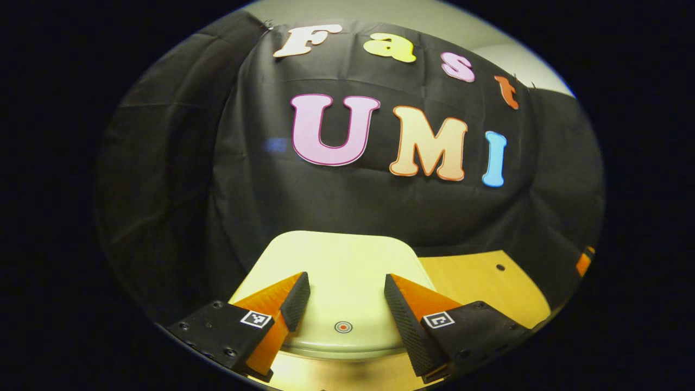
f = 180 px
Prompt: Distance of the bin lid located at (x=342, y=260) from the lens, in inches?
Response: Maybe 7.6 inches.

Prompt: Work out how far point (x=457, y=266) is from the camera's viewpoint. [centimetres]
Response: Depth: 51.5 centimetres.

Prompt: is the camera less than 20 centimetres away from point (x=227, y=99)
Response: Nope

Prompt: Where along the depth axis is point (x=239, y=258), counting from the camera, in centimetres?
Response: Somewhere near 70.7 centimetres.

